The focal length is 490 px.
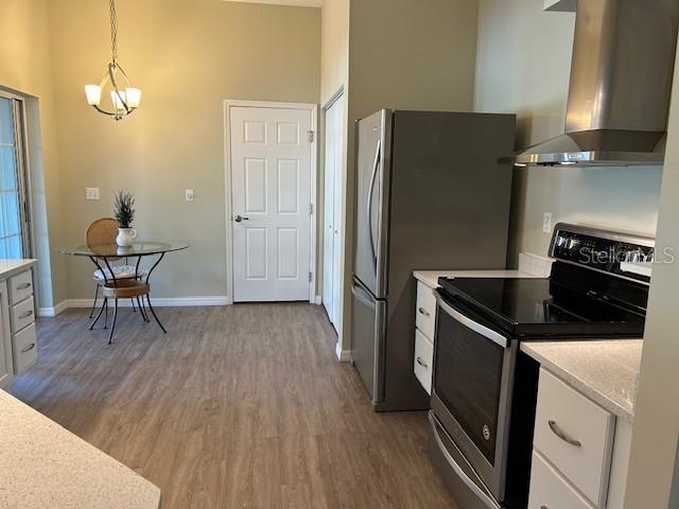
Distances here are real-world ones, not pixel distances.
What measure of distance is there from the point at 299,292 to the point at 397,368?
2.58 m

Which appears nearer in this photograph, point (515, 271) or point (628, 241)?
point (628, 241)

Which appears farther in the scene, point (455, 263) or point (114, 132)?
point (114, 132)

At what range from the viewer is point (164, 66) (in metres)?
4.73

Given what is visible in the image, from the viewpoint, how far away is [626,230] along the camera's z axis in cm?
200

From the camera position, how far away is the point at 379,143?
2693mm

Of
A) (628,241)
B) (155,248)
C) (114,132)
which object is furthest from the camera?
(114,132)

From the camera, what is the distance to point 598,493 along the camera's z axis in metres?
1.23

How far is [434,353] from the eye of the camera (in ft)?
7.61

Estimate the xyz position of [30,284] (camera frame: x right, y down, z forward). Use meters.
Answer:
(-1.86, 0.18, 2.96)

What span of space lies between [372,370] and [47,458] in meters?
2.20

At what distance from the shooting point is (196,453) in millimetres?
2443

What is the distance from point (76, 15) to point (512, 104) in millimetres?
4056

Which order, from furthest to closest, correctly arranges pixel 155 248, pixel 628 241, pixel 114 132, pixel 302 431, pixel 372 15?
1. pixel 114 132
2. pixel 155 248
3. pixel 372 15
4. pixel 302 431
5. pixel 628 241

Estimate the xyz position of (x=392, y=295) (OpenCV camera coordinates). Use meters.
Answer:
(0.30, 0.23, 2.79)

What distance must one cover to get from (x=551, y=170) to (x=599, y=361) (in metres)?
1.38

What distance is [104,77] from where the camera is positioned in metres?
4.42

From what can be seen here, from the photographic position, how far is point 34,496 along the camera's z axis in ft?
2.48

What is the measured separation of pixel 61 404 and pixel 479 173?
2764 mm

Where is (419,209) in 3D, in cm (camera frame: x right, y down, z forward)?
(44, -25, 272)

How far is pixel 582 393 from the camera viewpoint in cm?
128

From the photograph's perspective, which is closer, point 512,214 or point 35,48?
point 512,214

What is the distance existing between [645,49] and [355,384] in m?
2.42
